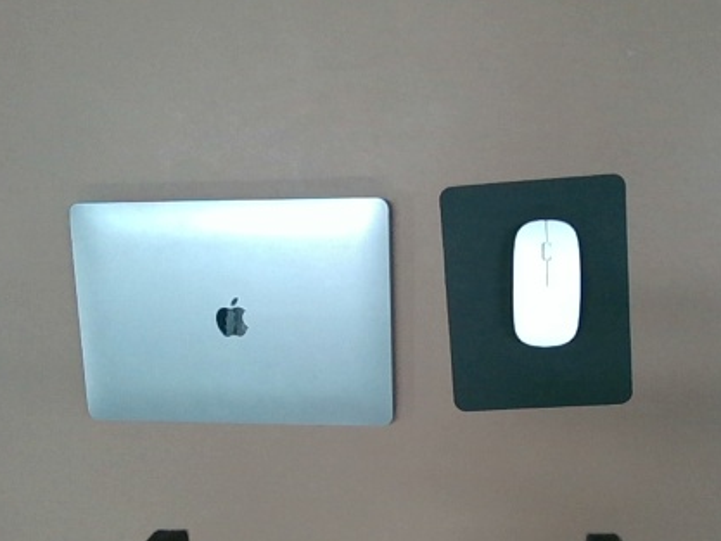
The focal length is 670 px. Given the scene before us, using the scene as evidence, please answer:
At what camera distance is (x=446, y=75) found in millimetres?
599

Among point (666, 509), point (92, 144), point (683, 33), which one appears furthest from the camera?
point (92, 144)

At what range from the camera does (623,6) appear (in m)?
0.566

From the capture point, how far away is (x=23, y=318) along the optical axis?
697mm

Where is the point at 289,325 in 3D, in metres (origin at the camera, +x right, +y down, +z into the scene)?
(-0.065, 0.053, 0.637)

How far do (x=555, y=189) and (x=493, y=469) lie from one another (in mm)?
269

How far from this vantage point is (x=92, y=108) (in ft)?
2.176

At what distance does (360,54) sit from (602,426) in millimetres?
405

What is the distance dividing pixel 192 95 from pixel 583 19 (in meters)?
0.356

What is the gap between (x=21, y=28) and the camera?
669 mm

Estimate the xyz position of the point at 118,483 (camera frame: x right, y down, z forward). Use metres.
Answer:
(-0.246, 0.218, 0.695)

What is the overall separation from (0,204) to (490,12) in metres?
0.498

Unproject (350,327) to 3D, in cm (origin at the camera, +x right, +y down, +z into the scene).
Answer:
(-0.9, 5.4, 62.5)

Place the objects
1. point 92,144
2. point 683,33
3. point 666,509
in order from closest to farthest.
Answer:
point 683,33 < point 666,509 < point 92,144

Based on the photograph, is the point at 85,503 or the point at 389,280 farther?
the point at 85,503

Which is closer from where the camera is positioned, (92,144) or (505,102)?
(505,102)

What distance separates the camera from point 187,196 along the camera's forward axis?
0.654m

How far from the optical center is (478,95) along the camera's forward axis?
59.5 cm

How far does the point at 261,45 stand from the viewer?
628 mm

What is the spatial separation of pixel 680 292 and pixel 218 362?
43.4 cm

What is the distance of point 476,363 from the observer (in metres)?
0.615

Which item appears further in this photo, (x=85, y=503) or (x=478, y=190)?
(x=85, y=503)

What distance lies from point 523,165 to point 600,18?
5.49 inches
